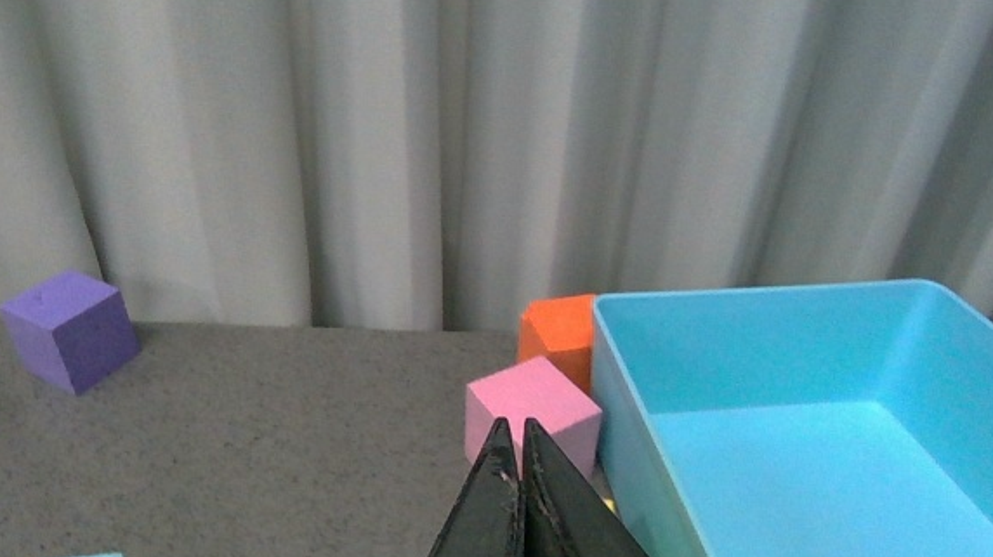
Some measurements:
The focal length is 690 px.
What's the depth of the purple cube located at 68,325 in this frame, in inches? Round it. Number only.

19

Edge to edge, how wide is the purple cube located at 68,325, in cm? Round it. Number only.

9

